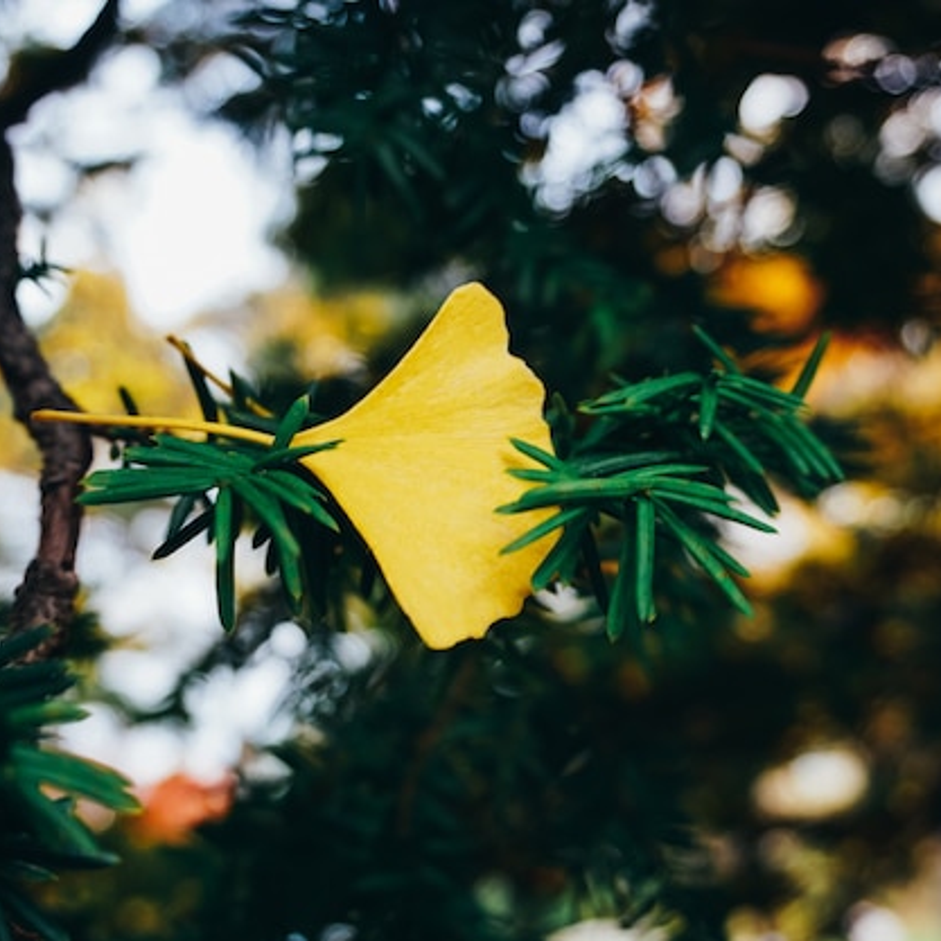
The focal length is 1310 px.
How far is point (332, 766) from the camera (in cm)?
39.1
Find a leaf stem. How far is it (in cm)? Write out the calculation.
Position in the image: (154, 425)
Endpoints: (34, 414), (271, 436)
Apparent span = sqrt((271 - 34)**2 + (436 - 414)**2) = 238 px
True span ~ 4.1 cm
Distance from the camera = focal length * true span / apparent span = 1310 * 4.1 / 238 = 22.6 cm
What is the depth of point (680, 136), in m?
0.339
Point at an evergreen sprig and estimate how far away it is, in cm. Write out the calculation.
Position in the image: (671, 479)
Endpoints: (535, 574), (824, 348)
Apparent span = sqrt((824 - 535)**2 + (574 - 348)**2) = 367 px
True span ~ 6.7 cm
Distance from the camera = focal length * true span / apparent span = 1310 * 6.7 / 367 = 23.9 cm
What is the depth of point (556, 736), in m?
0.400
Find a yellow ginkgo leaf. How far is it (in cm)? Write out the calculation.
Position in the image: (427, 470)
Endpoints: (39, 411), (535, 565)
Apparent span = sqrt((535 - 39)**2 + (565 - 411)**2) = 519 px
True span ~ 8.9 cm
Distance from the camera = focal length * true span / apparent span = 1310 * 8.9 / 519 = 22.5 cm
